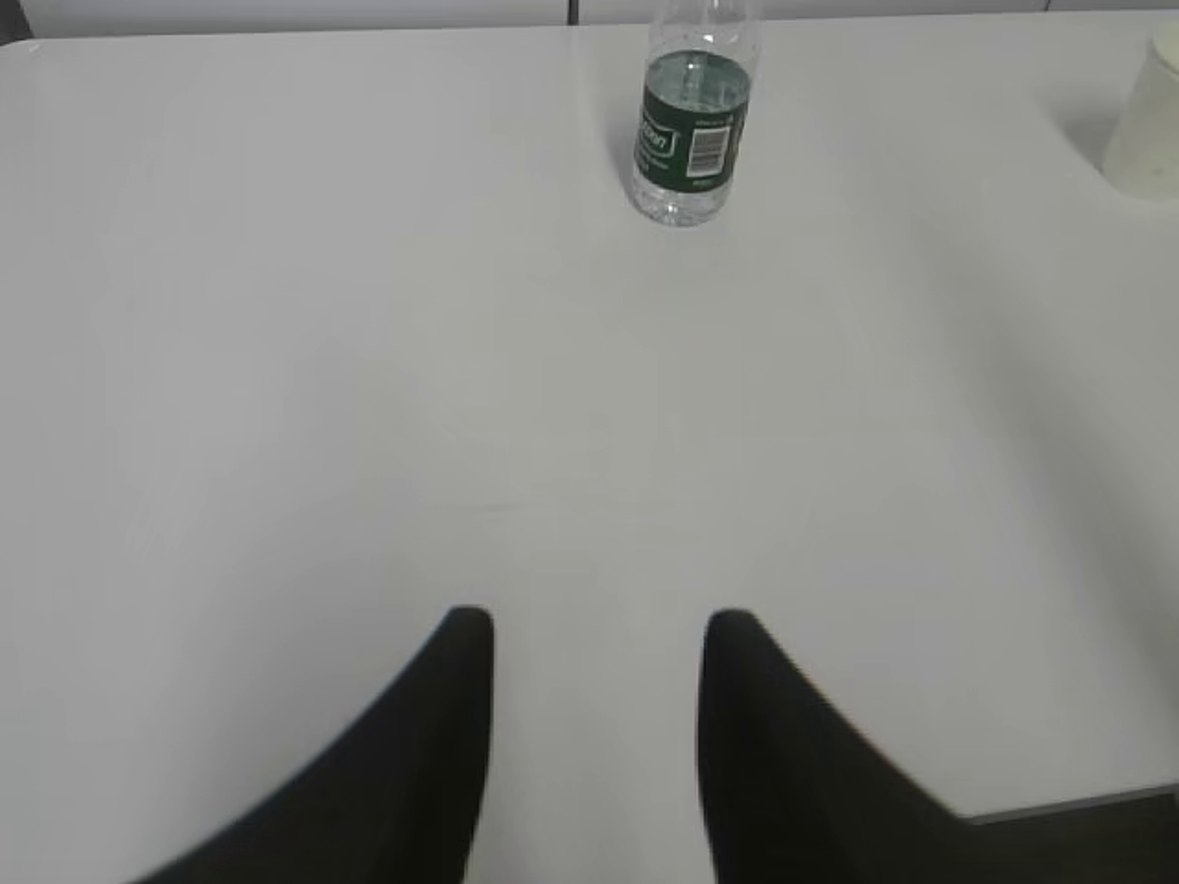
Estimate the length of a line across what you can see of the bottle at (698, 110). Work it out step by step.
True size ≈ 5.5 cm
Opposite edges: (643, 103), (745, 117)
Apparent size = √((745 - 643)² + (117 - 103)²) = 103 px
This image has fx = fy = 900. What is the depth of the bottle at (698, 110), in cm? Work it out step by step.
Depth = focal length · true size / apparent size = 900 · 5.5 / 103 = 48.1 cm
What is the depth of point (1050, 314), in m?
0.500
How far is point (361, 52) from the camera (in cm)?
63.9
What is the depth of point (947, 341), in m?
0.481
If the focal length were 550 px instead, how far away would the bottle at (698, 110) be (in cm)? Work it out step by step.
Depth = focal length · true size / apparent size = 550 · 5.5 / 103 = 29.4 cm
